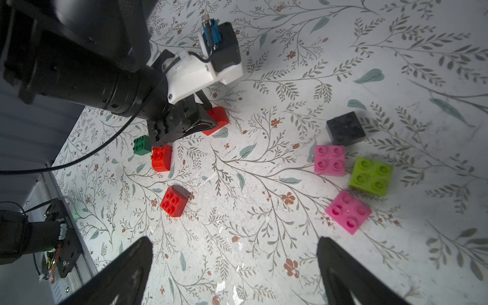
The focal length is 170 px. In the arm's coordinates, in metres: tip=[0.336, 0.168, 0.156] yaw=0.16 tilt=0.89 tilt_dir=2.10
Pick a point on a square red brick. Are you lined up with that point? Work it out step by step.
Square red brick: pixel (173, 201)
Spot straight below the gripper: (283, 229)
Gap right in the image ≈ -0.172 m
Gap up in the image ≈ 0.036 m
Image right, in the arm's axes = (cos(yaw), sin(yaw)) = (cos(0.16), sin(0.16)) = (0.987, 0.159)
Image up, in the arm's axes = (-sin(yaw), cos(yaw)) = (-0.159, 0.987)
Move = gap right × image right + gap up × image up = -0.172 × (0.987, 0.159) + 0.036 × (-0.159, 0.987) = (-0.175, 0.008) m
Goal = tip + move = (0.336, 0.168) + (-0.175, 0.008) = (0.161, 0.176) m
Length of the move = √((-0.175)² + 0.008²) = 0.175 m
Lined up (within 0.02 m)? 0.175 ≥ 0.02, so no
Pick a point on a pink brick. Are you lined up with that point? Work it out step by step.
Pink brick: pixel (330, 159)
Spot straight below the gripper: (283, 229)
Gap right in the image ≈ 0.064 m
Gap up in the image ≈ 0.075 m
Image right, in the arm's axes = (cos(yaw), sin(yaw)) = (cos(0.16), sin(0.16)) = (0.987, 0.159)
Image up, in the arm's axes = (-sin(yaw), cos(yaw)) = (-0.159, 0.987)
Move = gap right × image right + gap up × image up = 0.064 × (0.987, 0.159) + 0.075 × (-0.159, 0.987) = (0.051, 0.084) m
Goal = tip + move = (0.336, 0.168) + (0.051, 0.084) = (0.387, 0.252) m
Length of the move = √(0.051² + 0.084²) = 0.098 m
Lined up (within 0.02 m)? 0.098 ≥ 0.02, so no
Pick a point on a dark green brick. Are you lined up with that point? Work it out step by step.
Dark green brick: pixel (141, 145)
Spot straight below the gripper: (283, 229)
Gap right in the image ≈ -0.275 m
Gap up in the image ≈ 0.144 m
Image right, in the arm's axes = (cos(yaw), sin(yaw)) = (cos(0.16), sin(0.16)) = (0.987, 0.159)
Image up, in the arm's axes = (-sin(yaw), cos(yaw)) = (-0.159, 0.987)
Move = gap right × image right + gap up × image up = -0.275 × (0.987, 0.159) + 0.144 × (-0.159, 0.987) = (-0.294, 0.098) m
Goal = tip + move = (0.336, 0.168) + (-0.294, 0.098) = (0.042, 0.266) m
Length of the move = √((-0.294)² + 0.098²) = 0.310 m
Lined up (within 0.02 m)? 0.310 ≥ 0.02, so no
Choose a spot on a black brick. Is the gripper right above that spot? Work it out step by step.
Black brick: pixel (346, 127)
Spot straight below the gripper: (283, 229)
Gap right in the image ≈ 0.086 m
Gap up in the image ≈ 0.109 m
Image right, in the arm's axes = (cos(yaw), sin(yaw)) = (cos(0.16), sin(0.16)) = (0.987, 0.159)
Image up, in the arm's axes = (-sin(yaw), cos(yaw)) = (-0.159, 0.987)
Move = gap right × image right + gap up × image up = 0.086 × (0.987, 0.159) + 0.109 × (-0.159, 0.987) = (0.068, 0.121) m
Goal = tip + move = (0.336, 0.168) + (0.068, 0.121) = (0.404, 0.289) m
Length of the move = √(0.068² + 0.121²) = 0.139 m
Lined up (within 0.02 m)? 0.139 ≥ 0.02, so no
